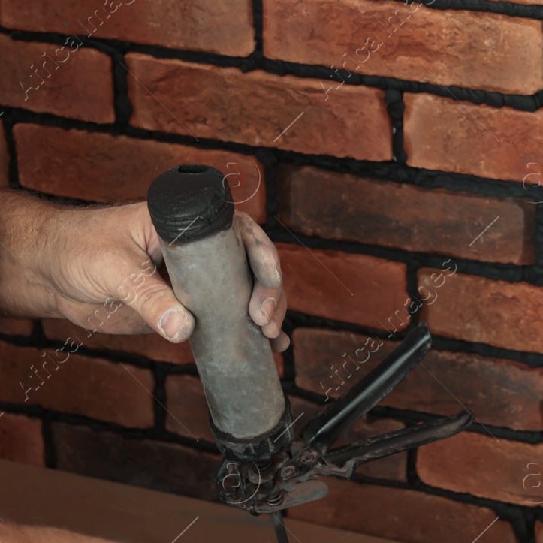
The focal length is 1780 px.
camera depth of the caulking gun barrel at 220,312: 1114 millimetres
the grout gun at 252,366 observed depth: 1139 millimetres
